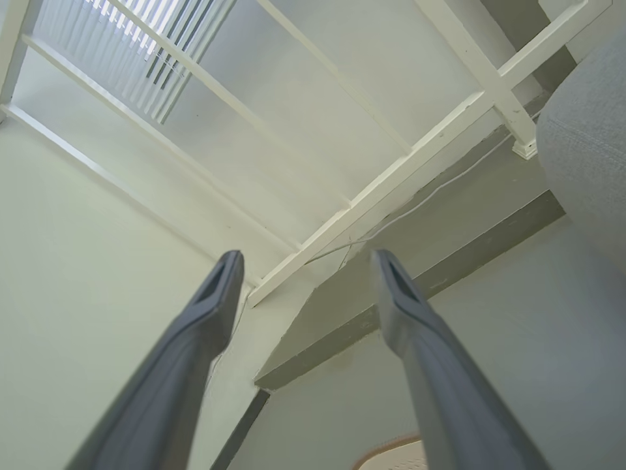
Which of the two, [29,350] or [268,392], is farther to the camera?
[268,392]

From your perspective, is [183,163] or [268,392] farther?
[268,392]

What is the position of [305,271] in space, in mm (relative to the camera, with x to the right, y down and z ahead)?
(-26, 129, 1110)

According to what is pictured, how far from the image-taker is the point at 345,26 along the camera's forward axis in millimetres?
831

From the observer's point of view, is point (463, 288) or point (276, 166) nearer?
point (463, 288)

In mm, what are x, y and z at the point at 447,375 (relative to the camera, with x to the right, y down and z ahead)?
(29, 30, 68)

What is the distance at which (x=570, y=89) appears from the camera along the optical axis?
13.78 inches

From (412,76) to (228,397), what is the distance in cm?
110.1

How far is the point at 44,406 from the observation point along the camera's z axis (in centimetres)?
76.7

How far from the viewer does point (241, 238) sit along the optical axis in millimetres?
1023

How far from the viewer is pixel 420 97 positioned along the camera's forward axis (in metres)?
0.916

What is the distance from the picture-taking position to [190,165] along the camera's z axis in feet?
2.583

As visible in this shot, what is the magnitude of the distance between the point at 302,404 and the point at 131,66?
1.072 meters

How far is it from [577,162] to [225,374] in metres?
0.995

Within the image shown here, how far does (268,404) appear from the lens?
1023 mm

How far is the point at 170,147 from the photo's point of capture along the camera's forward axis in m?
0.770

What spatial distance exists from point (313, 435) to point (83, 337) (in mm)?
663

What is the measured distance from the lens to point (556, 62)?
0.766m

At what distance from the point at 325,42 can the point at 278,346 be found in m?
0.926

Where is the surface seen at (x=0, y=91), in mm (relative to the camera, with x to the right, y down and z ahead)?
(-775, -358, 710)

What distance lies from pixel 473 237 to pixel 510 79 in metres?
0.325
